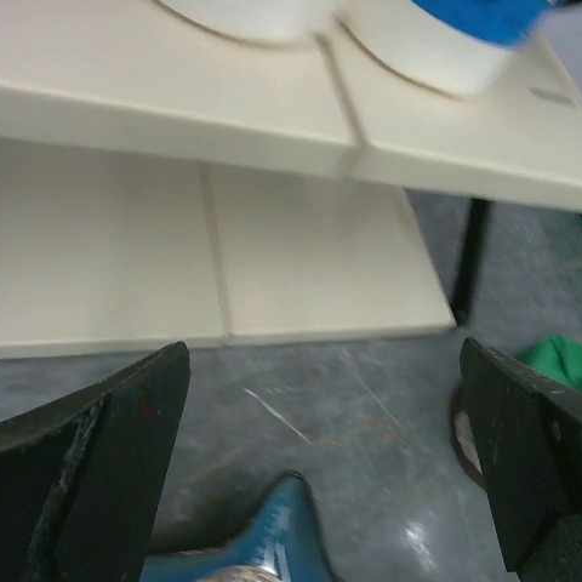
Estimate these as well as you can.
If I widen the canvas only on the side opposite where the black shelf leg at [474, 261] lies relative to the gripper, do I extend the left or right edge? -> left
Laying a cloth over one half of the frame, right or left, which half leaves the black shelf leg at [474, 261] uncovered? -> left
